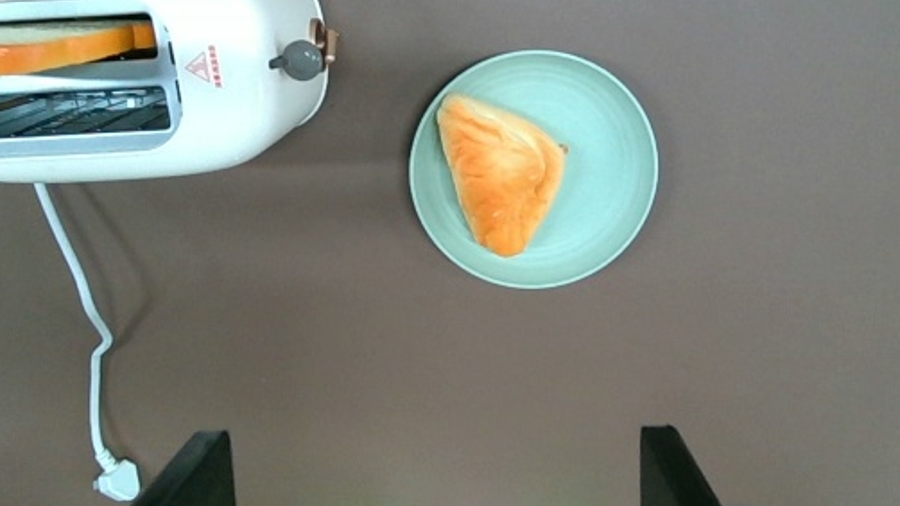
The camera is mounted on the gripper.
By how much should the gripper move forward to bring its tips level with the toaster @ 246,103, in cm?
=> Approx. 26.0 centimeters
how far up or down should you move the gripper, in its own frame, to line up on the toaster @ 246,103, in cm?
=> Up: 6.8 centimeters
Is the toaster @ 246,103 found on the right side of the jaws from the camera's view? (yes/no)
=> No
